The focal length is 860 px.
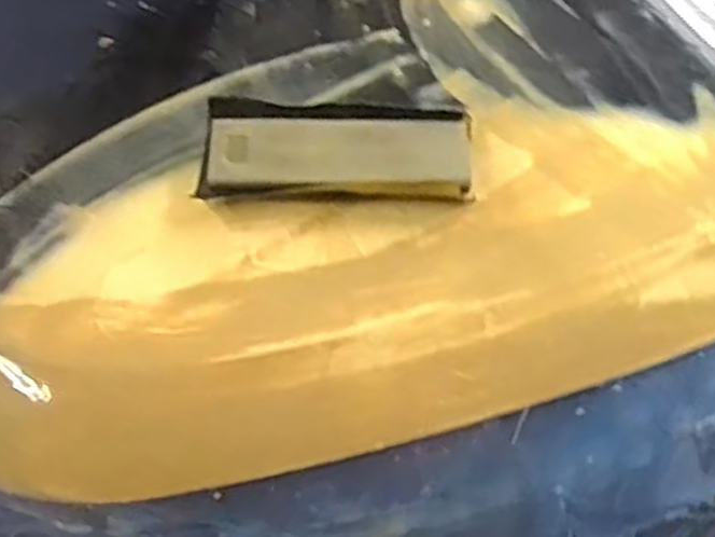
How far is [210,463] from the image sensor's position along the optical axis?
0.737 meters

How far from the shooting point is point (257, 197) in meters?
0.796

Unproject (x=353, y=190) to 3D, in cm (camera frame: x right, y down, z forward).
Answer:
(-0.3, -7.2, 78.6)

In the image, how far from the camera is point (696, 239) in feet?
2.633

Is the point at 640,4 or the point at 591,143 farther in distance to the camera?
the point at 640,4

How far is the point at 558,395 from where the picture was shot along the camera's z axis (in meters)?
0.786

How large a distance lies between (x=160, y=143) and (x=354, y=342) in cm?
28.1

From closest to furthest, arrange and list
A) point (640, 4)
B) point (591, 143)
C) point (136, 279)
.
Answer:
point (136, 279)
point (591, 143)
point (640, 4)

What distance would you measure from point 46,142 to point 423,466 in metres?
0.479

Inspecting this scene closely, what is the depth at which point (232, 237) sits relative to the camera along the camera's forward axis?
0.781 metres

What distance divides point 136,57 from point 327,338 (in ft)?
1.224

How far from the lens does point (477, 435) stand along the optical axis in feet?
2.696

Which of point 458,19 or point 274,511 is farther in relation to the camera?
point 458,19

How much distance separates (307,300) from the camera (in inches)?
29.48

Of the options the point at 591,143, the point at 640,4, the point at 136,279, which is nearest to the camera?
the point at 136,279

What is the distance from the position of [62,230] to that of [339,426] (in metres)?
0.310

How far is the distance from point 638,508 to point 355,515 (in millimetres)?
370

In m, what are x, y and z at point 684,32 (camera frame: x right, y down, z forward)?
(0.359, -0.259, 0.930)

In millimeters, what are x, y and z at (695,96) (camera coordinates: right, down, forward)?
(350, -178, 877)

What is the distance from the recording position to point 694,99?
2.872 ft

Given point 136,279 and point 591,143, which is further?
point 591,143

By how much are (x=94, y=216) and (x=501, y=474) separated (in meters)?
0.466

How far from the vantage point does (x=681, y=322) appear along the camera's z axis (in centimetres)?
79.8
